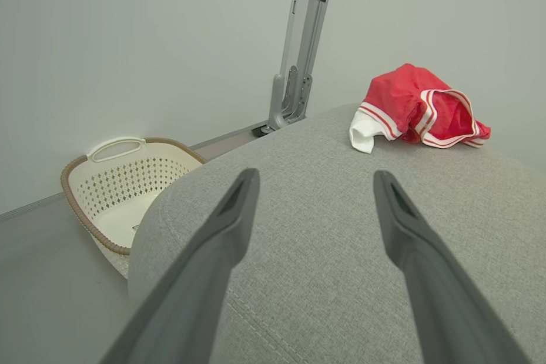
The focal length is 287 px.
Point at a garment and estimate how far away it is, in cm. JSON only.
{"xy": [419, 111], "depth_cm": 36.2}
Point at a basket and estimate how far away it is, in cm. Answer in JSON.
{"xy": [123, 184], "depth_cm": 65.0}
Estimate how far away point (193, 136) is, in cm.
78.9
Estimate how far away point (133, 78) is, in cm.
57.7
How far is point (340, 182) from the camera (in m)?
0.326
